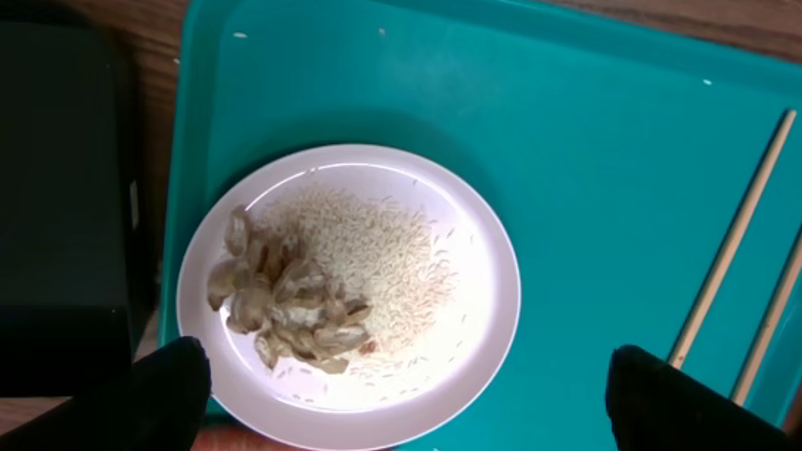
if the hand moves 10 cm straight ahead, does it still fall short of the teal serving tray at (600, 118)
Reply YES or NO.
YES

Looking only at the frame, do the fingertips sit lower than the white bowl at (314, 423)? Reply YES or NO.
NO

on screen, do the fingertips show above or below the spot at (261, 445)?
above

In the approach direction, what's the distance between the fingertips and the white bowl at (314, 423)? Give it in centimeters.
12.7

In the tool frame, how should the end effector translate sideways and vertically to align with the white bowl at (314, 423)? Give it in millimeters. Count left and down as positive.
57, 179

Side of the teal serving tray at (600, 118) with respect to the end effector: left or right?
right

